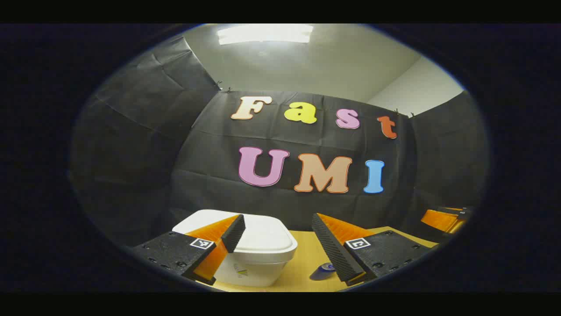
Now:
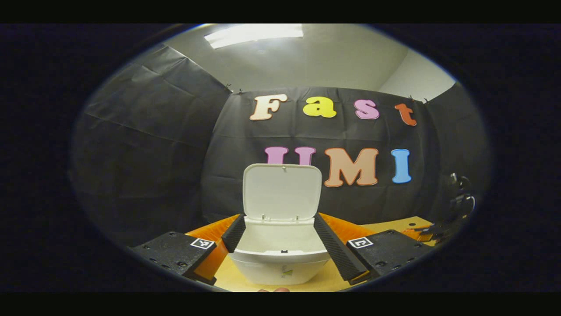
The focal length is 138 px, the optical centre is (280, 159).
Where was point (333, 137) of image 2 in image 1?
[309, 143]
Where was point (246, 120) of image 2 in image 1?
[227, 118]
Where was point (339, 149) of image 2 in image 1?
[312, 155]
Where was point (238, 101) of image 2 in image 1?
[224, 99]
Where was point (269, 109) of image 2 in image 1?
[251, 109]
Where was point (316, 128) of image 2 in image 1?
[293, 133]
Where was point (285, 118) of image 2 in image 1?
[265, 120]
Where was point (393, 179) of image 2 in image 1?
[365, 189]
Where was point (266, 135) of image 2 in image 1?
[244, 135]
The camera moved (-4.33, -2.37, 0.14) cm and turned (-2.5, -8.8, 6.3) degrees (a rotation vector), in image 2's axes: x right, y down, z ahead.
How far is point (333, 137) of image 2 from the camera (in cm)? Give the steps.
Match in image 1: (309, 143)
Lens distortion: small
With the camera's turn undone = (309, 143) rotated by (2.5, 8.8, -6.3) degrees = (330, 132)
Shift in y = 132 - 137 = -5 px, too small to triangulate
Estimated depth ≈ 88.5 cm
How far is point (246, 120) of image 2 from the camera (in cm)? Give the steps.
Match in image 1: (227, 118)
Lens distortion: too large to triangulate
Estimated depth ≈ 104.3 cm
